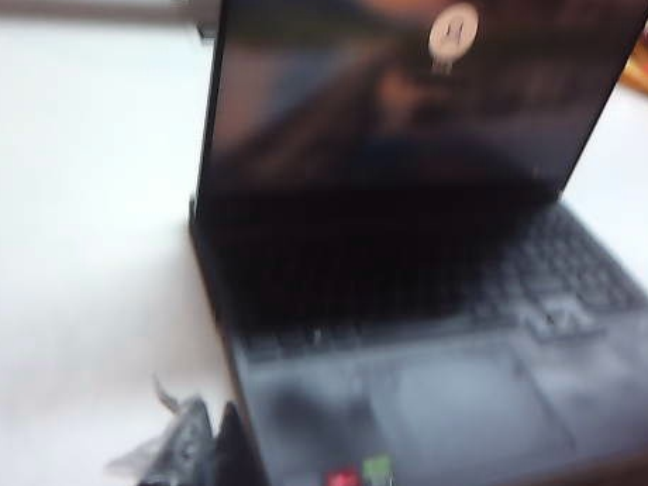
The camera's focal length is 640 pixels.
Query: How much distance separates the camera from the laptop?
Result: 44.4 cm
Query: remaining end effector advance to the touchpad?
Result: 21.7 cm
Query: Where's the touchpad relative to the claw, left or right?
Result: Right
